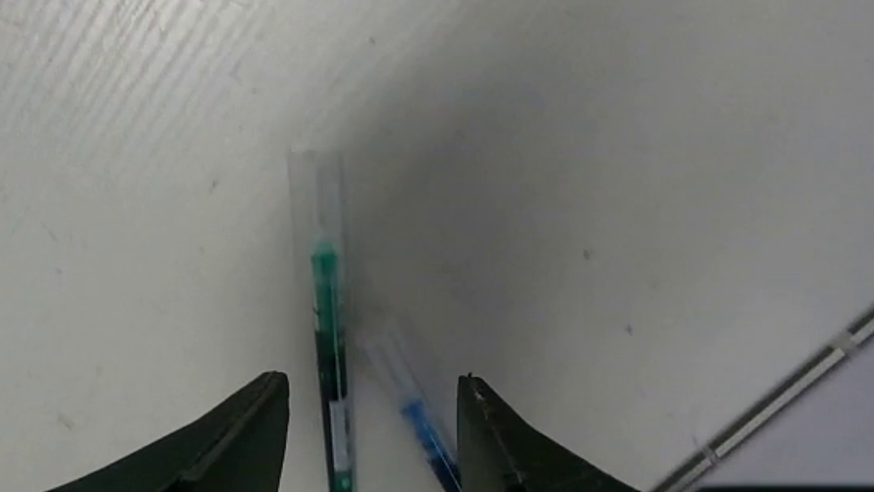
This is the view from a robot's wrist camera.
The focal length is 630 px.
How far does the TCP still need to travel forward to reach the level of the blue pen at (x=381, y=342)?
around 1.8 inches
